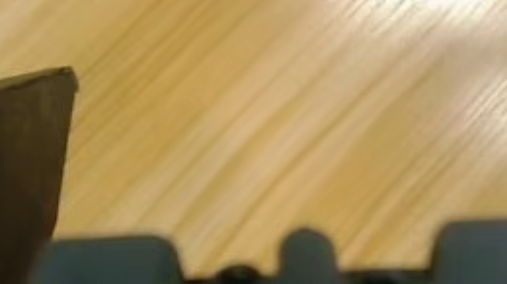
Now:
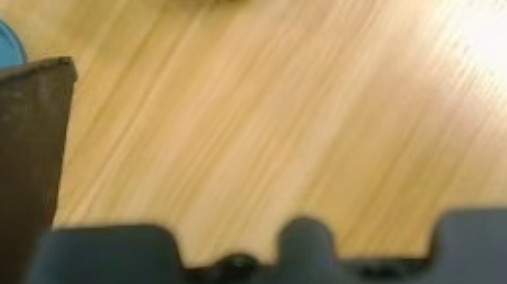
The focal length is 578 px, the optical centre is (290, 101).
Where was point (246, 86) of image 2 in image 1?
out of view
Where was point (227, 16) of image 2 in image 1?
out of view
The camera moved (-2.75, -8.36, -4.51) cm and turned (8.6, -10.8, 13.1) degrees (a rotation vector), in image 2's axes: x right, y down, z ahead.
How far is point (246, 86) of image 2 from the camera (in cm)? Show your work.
In image 1: out of view, so can't triangulate
Depth by eye: about 29.8 cm
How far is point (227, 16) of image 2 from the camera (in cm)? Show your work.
In image 1: out of view, so can't triangulate
Depth by eye: about 30.2 cm
